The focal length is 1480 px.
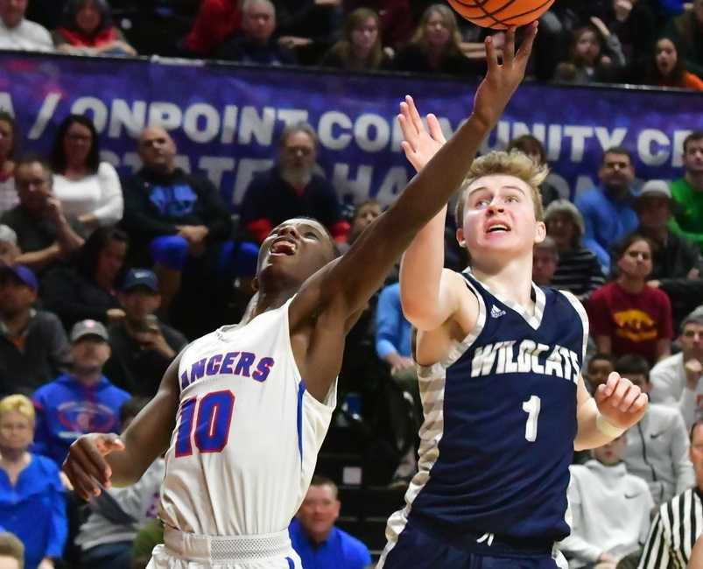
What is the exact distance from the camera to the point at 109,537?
8.04 meters

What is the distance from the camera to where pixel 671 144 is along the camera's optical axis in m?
10.9

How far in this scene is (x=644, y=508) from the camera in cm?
854

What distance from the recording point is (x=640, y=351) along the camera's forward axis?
10016 mm

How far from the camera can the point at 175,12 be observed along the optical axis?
12555mm

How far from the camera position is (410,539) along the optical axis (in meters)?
4.79

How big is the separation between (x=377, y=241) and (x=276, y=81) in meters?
6.15

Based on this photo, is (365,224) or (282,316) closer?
(282,316)

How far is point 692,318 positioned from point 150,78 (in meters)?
3.95

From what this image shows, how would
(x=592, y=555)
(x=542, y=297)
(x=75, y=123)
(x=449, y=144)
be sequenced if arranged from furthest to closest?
(x=75, y=123)
(x=592, y=555)
(x=542, y=297)
(x=449, y=144)

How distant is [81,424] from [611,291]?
12.2ft

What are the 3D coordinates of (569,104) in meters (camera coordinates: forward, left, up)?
(10.64, -1.56, 1.29)

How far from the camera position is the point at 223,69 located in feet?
33.6

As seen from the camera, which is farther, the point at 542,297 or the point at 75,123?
the point at 75,123

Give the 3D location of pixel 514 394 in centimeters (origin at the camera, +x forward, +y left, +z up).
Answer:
(476, -52, -35)

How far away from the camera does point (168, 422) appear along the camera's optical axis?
15.5 ft

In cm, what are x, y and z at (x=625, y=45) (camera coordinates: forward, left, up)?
(1297, -240, 209)

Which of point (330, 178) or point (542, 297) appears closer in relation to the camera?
point (542, 297)

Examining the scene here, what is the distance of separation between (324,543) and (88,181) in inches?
129

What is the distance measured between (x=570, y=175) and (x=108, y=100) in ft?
10.9

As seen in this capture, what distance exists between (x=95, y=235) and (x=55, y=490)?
203 cm

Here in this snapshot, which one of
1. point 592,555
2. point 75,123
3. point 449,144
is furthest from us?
point 75,123

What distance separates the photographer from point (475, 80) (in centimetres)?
1045
